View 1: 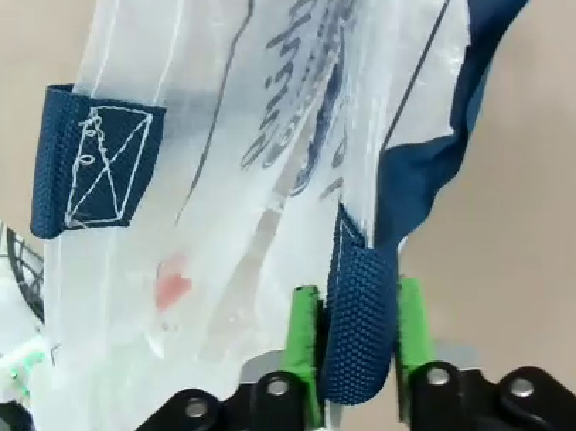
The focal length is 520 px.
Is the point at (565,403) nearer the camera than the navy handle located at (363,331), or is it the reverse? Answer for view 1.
the point at (565,403)
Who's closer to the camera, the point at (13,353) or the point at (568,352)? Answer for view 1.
the point at (568,352)
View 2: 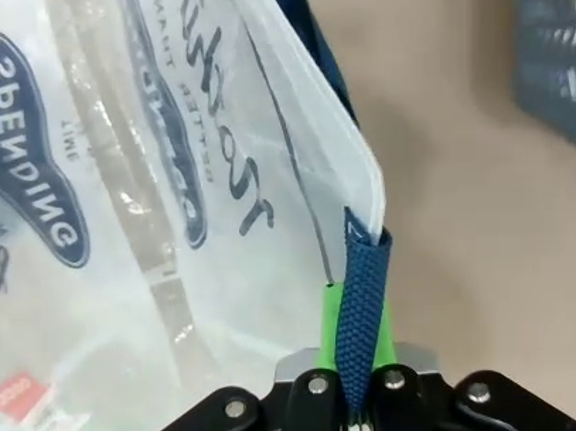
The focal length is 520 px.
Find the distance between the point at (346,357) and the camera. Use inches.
approx. 4.2 inches
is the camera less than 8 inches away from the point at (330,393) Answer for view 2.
yes
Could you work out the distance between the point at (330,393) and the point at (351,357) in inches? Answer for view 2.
approx. 0.4 inches
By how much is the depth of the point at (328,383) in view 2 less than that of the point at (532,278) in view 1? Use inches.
8.2 inches
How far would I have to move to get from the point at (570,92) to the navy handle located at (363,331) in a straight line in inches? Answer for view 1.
approx. 10.1 inches
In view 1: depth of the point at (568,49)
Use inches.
approx. 11.1 inches
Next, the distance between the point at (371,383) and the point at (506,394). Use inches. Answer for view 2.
approx. 1.1 inches
